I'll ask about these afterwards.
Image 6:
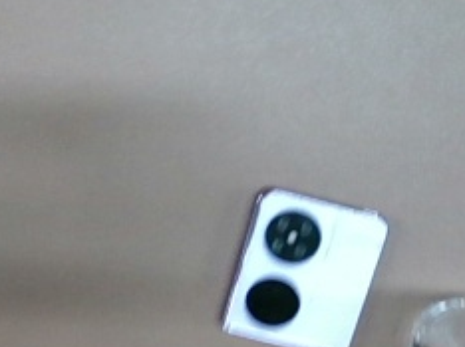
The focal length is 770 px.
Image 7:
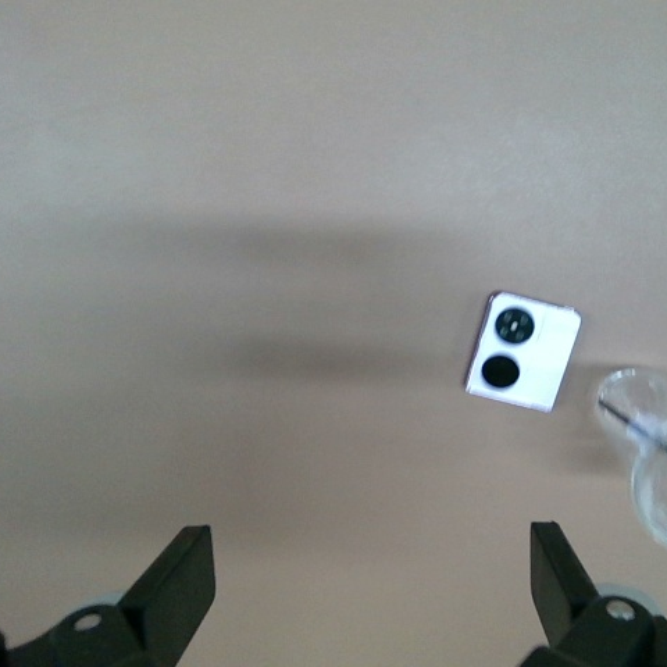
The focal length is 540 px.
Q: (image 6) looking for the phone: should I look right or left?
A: Right
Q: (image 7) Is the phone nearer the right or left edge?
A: Right
